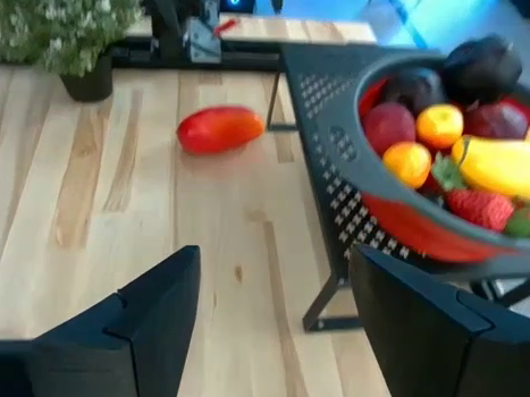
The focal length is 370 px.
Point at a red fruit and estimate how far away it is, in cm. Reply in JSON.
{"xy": [485, 208], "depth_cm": 22.0}
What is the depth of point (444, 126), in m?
0.252
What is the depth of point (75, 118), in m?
0.530
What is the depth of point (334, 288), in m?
0.289
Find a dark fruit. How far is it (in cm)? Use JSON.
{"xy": [412, 90], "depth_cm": 28.3}
